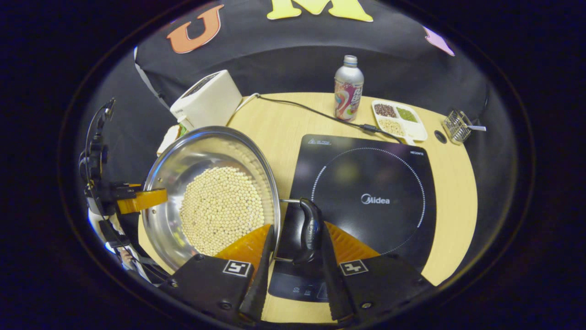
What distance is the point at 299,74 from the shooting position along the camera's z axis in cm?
46.0

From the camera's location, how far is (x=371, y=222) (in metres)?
0.194

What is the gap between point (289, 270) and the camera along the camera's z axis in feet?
0.579

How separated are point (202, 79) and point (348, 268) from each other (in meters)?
0.647

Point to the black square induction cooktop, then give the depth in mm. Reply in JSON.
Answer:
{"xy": [366, 192], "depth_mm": 220}

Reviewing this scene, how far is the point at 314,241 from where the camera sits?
11.9 cm

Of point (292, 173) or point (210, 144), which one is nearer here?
point (210, 144)

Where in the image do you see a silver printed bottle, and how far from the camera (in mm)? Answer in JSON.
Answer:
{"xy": [348, 88], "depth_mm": 262}

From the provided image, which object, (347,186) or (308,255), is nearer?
(308,255)

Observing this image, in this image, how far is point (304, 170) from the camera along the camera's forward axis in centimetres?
26.2

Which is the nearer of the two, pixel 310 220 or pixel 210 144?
pixel 310 220

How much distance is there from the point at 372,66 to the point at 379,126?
298 millimetres

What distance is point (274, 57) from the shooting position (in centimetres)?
39.4

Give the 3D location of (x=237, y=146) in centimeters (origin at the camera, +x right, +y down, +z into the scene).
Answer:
(-7.8, -3.4, 19.0)

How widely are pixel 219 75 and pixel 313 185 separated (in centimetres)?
46.7

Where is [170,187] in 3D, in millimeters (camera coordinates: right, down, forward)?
(-235, 40, 204)

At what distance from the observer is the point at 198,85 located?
0.339 meters

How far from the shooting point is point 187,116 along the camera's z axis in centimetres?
30.5

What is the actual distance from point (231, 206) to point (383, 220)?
23.5cm
